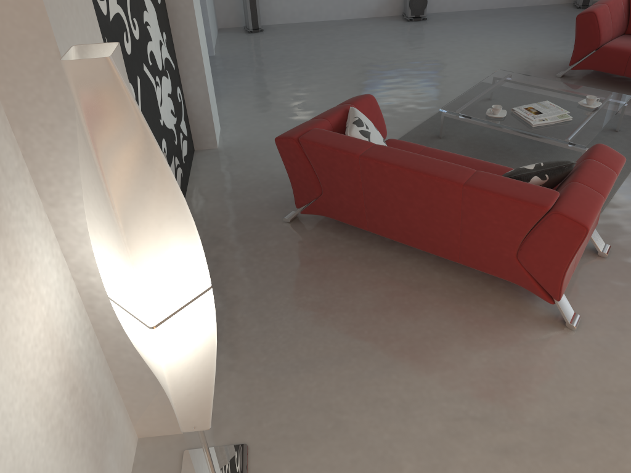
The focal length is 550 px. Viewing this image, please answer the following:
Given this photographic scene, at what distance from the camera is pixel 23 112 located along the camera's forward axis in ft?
5.03

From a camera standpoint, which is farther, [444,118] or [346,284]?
[444,118]

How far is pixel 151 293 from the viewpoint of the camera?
1.48 m

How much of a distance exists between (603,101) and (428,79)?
72.8 inches

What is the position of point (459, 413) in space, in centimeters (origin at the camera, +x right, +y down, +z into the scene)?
(65, 80, 248)

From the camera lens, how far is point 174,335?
5.31 ft

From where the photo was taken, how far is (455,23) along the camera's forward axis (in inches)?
290

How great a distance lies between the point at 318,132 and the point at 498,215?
115 centimetres

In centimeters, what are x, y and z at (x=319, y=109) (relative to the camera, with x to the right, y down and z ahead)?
(4, -122, 527)

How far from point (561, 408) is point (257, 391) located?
1.40 meters

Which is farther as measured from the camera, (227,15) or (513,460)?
(227,15)

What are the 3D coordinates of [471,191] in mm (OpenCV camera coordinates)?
(759, -218, 2665)

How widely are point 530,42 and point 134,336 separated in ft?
21.0

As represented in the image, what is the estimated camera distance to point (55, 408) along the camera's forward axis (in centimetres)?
167

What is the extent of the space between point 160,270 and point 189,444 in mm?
1259

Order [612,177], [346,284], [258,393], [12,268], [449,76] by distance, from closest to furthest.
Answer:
[12,268]
[258,393]
[612,177]
[346,284]
[449,76]

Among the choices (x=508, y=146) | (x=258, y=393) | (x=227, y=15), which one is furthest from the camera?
(x=227, y=15)

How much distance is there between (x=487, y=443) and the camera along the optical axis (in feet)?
7.73

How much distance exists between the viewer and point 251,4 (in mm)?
7215

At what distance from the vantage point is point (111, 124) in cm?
127

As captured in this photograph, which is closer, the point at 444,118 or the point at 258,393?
the point at 258,393

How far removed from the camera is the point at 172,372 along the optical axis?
66.7 inches

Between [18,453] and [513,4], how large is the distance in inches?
327
